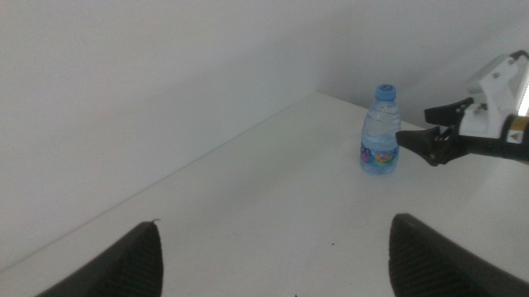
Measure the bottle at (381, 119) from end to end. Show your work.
Real span ≈ 15.9 cm
Endpoints: (378, 174), (384, 84)
Span in pixels = √((384 - 378)² + (174 - 84)²) = 90 px
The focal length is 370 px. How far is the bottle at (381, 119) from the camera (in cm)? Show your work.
Depth = focal length × real span / span in pixels = 370 × 15.9 / 90 = 65.4 cm
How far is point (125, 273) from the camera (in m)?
0.09
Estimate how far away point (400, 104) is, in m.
0.98
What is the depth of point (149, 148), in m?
0.68
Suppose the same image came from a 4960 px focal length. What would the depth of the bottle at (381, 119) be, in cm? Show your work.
Depth = focal length × real span / span in pixels = 4960 × 15.9 / 90 = 876.3 cm
